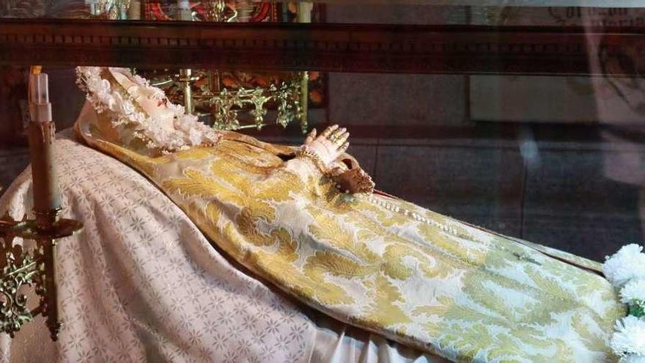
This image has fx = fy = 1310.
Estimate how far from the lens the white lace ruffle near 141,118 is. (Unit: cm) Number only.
355.3
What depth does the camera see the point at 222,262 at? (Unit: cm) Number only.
328.3
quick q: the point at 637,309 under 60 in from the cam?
no
